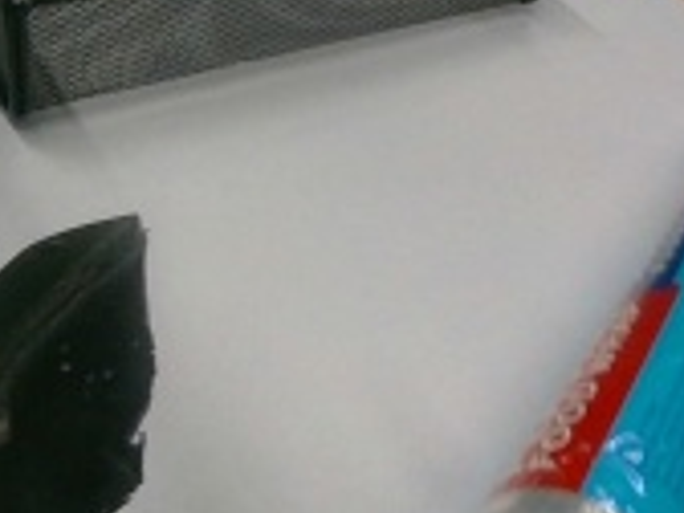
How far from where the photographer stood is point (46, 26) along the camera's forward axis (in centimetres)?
32.9

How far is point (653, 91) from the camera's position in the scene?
1.556 ft

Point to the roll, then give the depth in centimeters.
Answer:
(669, 372), 25.0 centimeters

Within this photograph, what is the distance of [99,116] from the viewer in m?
0.38

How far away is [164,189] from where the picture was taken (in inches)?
13.83

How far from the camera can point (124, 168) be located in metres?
0.36

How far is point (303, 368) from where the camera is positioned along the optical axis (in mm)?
301

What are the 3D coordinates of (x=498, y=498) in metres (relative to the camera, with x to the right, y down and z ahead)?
(0.041, 0.062, 0.228)

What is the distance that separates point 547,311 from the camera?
1.119 ft

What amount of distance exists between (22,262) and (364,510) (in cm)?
20.3

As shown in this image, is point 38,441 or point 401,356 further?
point 401,356

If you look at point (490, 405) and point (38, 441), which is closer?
point (38, 441)

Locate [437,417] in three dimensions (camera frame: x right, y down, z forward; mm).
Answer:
(32, 54, 296)

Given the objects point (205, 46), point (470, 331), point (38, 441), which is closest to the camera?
point (38, 441)

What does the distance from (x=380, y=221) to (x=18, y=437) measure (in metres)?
0.29

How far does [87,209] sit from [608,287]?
20.7cm

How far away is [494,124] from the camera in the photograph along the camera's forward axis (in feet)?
1.39

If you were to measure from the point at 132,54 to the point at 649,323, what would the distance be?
23.1 centimetres
